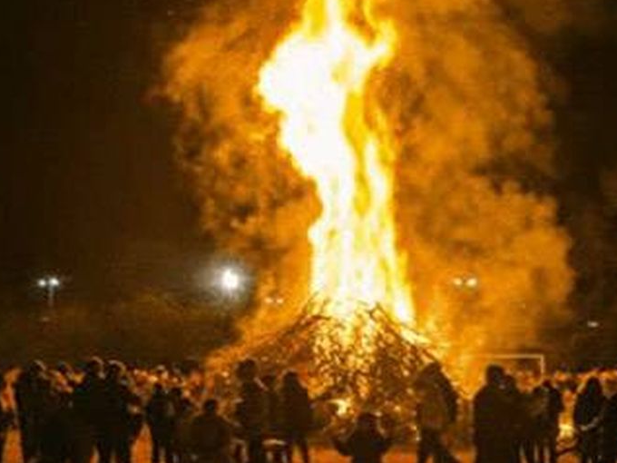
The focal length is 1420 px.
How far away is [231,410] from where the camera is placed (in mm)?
19775

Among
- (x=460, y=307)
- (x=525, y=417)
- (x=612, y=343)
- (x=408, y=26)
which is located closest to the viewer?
(x=525, y=417)

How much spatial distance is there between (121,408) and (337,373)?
9120 mm

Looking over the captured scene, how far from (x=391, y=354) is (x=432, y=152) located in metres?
11.8

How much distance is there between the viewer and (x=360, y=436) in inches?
519

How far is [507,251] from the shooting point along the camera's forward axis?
39.1 m

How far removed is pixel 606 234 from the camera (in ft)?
174

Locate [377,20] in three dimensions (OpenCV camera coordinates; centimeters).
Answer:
(136, -417, 2802)

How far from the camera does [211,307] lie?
188ft

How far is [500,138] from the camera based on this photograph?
124 feet

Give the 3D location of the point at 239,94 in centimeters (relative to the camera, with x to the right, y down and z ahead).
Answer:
(-159, -316, 3289)

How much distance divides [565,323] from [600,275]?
2.23 metres

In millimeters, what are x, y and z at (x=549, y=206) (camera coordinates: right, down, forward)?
(7080, -734, 41619)

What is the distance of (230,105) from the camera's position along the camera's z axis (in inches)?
1321

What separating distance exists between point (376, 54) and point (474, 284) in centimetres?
1250

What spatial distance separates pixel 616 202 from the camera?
52.2 m

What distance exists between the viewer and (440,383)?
1787 cm

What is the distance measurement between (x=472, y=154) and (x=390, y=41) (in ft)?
30.2

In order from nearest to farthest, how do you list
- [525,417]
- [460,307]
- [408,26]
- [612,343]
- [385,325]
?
[525,417] → [385,325] → [408,26] → [460,307] → [612,343]

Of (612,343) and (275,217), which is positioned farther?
(612,343)

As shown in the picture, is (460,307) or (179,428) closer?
(179,428)

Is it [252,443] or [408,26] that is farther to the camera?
[408,26]

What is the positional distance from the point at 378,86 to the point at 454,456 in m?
9.71
